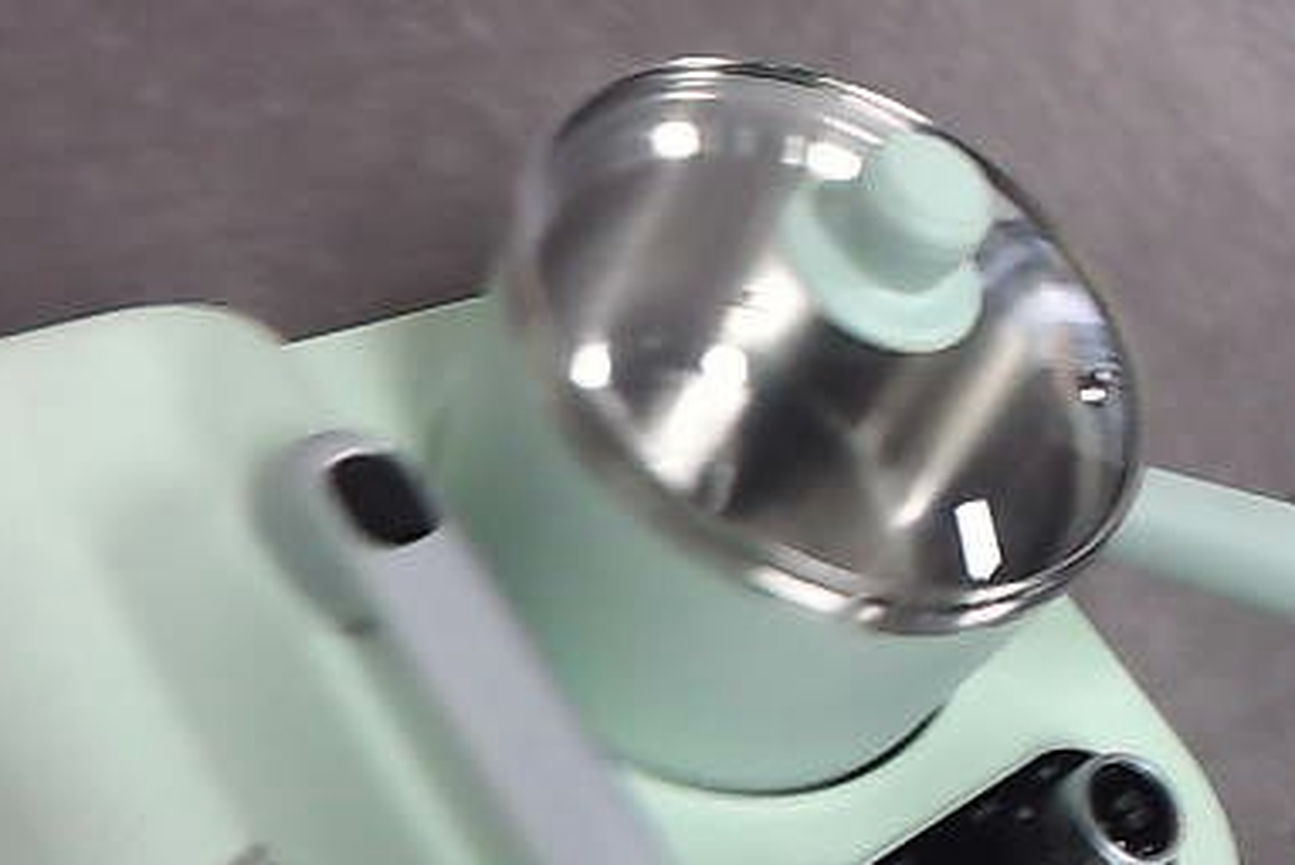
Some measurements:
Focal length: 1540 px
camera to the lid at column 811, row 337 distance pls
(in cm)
33.1 cm.
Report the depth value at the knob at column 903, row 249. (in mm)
325 mm.
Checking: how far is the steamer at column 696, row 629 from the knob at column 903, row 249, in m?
0.091 m.
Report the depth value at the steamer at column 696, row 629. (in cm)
31.9 cm.
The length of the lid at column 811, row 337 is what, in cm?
15.2 cm.
